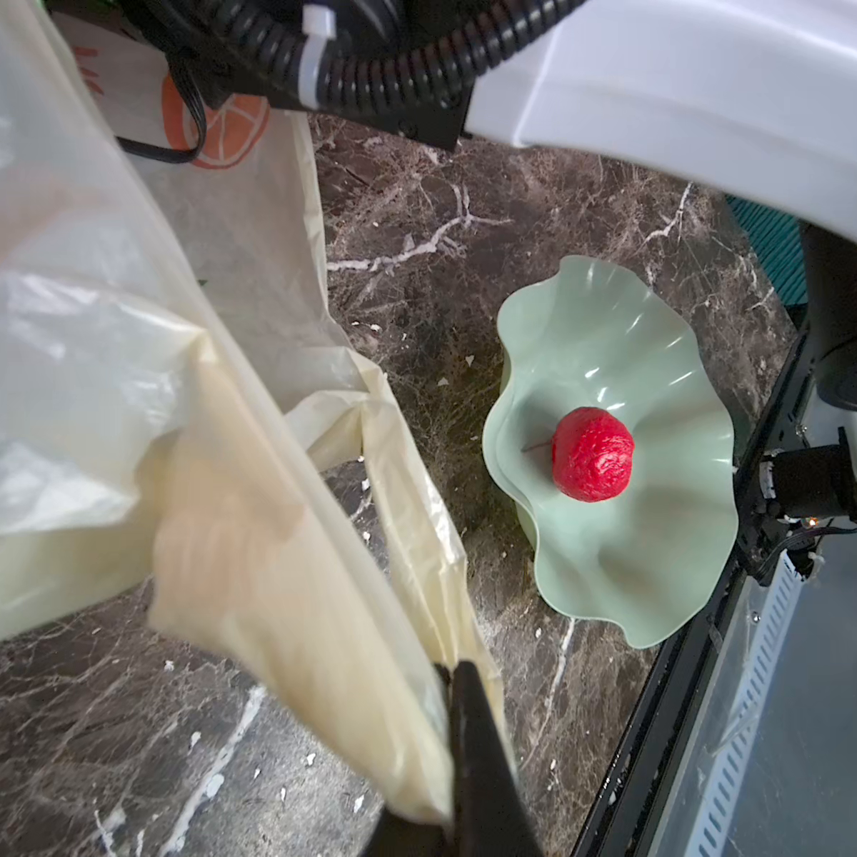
(1) After turning this image 90 degrees to the left, is the wavy green dish at pixel <600, 346> in the bottom or top half?
Solution: top
(2) Should a centred tool travel towards or away from the left side of the frame to grab the wavy green dish at pixel <600, 346>?
Solution: away from
(3) Which side of the image centre is crowded by the red fruit at pixel <590, 444>, left or right?
Solution: right
